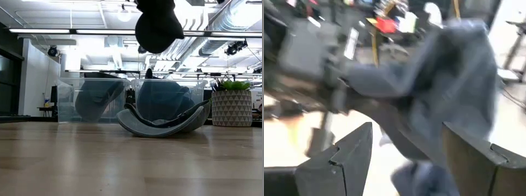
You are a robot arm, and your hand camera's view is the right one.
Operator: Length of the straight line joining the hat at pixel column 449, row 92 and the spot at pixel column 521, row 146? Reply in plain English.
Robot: The 3D distance between the hat at pixel column 449, row 92 and the spot at pixel column 521, row 146 comes to 216.2 cm.
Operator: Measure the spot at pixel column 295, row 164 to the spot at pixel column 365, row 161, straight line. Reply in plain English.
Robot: The spot at pixel column 295, row 164 and the spot at pixel column 365, row 161 are 56.4 cm apart.
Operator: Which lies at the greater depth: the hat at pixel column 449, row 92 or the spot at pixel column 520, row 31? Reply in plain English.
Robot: Comparing the hat at pixel column 449, row 92 with the spot at pixel column 520, row 31, the object at greater depth is the spot at pixel column 520, row 31.
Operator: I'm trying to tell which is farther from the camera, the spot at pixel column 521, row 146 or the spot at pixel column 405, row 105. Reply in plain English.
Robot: Of the spot at pixel column 521, row 146 and the spot at pixel column 405, row 105, the one farther from the camera is the spot at pixel column 521, row 146.
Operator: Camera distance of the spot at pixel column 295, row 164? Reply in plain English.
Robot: The distance from the camera to the spot at pixel column 295, row 164 is 53.8 cm.
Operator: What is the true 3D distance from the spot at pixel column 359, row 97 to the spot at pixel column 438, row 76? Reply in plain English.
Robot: From the spot at pixel column 359, row 97 to the spot at pixel column 438, row 76 it is 9.5 cm.
